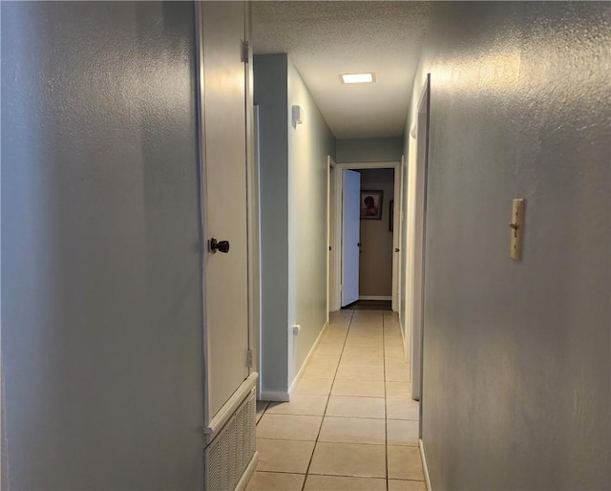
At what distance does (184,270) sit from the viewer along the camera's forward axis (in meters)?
1.50

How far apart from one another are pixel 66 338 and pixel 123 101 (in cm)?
60

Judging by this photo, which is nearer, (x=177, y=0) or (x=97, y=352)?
(x=97, y=352)

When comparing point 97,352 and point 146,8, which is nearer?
point 97,352

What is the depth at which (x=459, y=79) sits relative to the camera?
1.50 metres

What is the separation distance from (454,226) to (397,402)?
6.31 ft

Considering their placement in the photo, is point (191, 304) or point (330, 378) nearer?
point (191, 304)

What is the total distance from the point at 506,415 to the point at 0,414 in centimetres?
97

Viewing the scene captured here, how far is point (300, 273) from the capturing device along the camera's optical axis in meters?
3.55

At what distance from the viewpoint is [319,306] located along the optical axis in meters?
4.59

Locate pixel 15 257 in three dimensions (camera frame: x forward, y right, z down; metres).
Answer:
(0.82, -0.53, 0.02)

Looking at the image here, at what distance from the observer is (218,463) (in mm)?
1798

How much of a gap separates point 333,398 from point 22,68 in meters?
2.80

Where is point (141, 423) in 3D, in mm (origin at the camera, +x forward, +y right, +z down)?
(1244, -453, 492)

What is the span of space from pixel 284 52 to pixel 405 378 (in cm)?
255

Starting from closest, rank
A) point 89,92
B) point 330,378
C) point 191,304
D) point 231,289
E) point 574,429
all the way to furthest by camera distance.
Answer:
point 574,429, point 89,92, point 191,304, point 231,289, point 330,378

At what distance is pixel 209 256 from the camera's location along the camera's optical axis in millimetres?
1666

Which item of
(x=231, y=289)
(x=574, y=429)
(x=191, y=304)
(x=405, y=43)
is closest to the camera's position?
(x=574, y=429)

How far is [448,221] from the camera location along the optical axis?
1.67m

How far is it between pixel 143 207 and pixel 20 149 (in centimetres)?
43

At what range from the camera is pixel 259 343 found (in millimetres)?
3139

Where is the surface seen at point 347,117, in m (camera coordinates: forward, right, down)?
(4.70, 0.43, -1.33)

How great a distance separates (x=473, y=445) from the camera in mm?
1229
